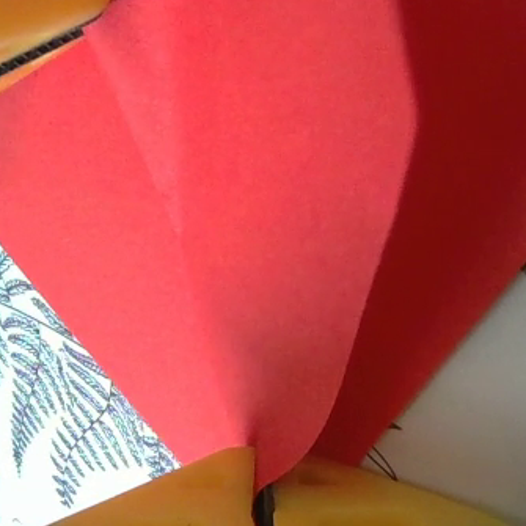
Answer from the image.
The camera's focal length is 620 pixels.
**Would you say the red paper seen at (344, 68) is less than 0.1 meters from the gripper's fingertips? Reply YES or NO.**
YES

